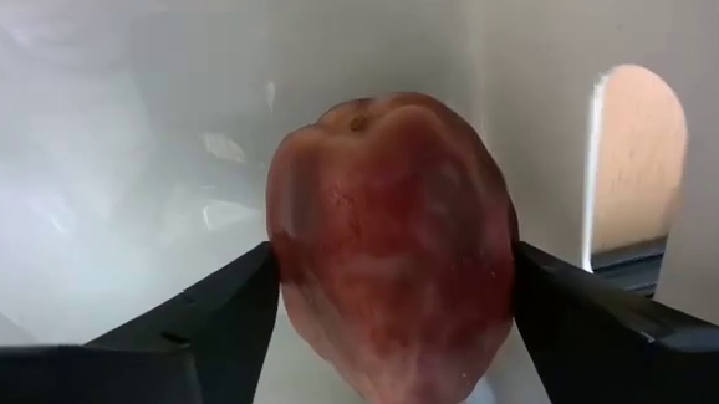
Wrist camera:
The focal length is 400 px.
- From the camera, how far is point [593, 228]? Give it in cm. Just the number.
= 15.1
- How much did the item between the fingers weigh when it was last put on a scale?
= Can't tell from the photo.
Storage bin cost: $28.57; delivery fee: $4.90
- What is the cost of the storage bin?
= The storage bin costs $28.57.
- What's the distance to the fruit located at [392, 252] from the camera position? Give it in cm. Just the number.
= 8.0
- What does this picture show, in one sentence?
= It shows a close-up of a gripper's black fingers on either side of a reddish, fruit-like object against a pale, glossy surface.
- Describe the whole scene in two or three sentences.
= A shiny, dark red, lumpy object that looks like a piece of fruit sits between two black gripper fingers. Behind it is a smooth, pale grey-white surface with some soft reflections. On the right, a rounded opening in the pale surface shows something tan beyond it.
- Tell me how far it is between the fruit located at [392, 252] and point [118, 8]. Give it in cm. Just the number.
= 8.6
